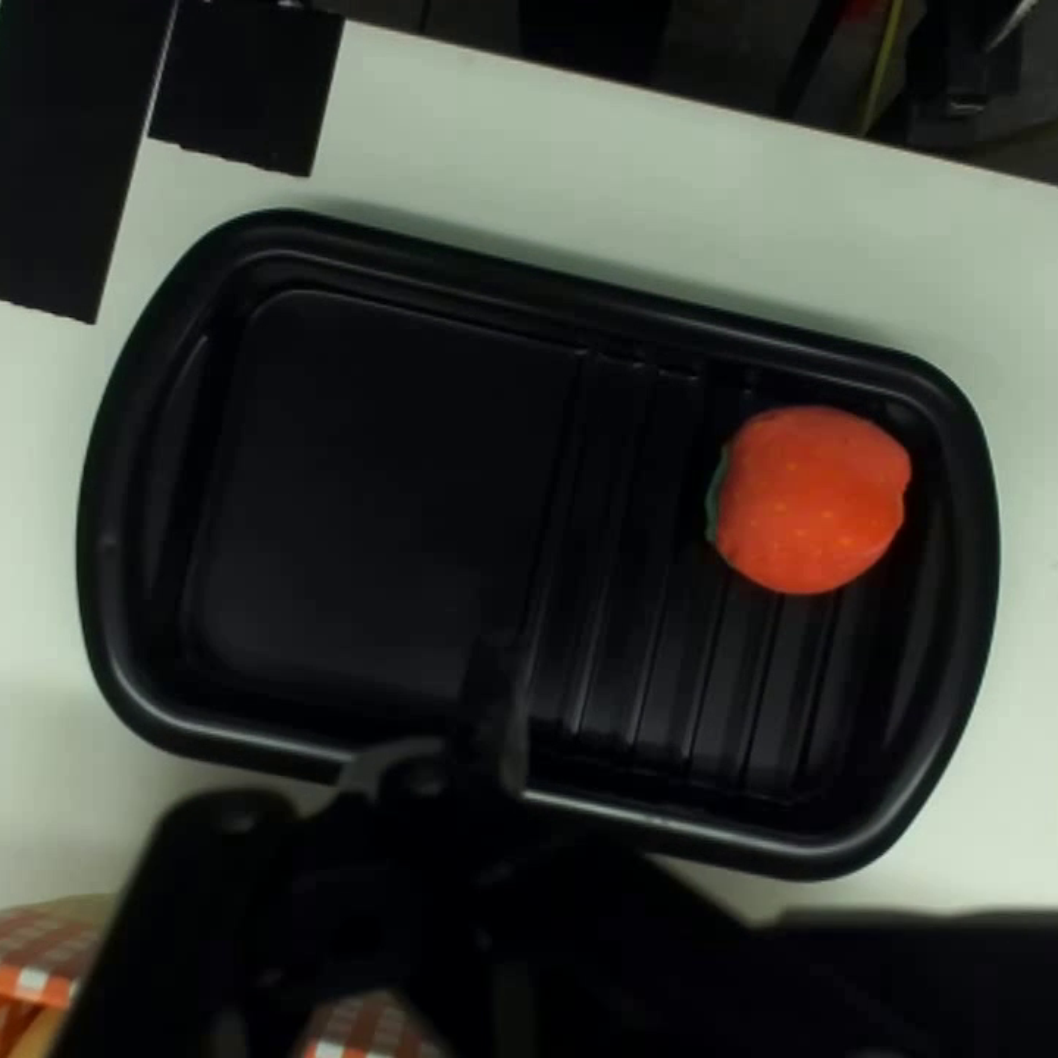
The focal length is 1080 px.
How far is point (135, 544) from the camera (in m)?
0.31
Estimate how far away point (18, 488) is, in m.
0.33
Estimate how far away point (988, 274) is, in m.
0.34
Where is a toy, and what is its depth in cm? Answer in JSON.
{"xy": [811, 500], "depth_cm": 27.7}
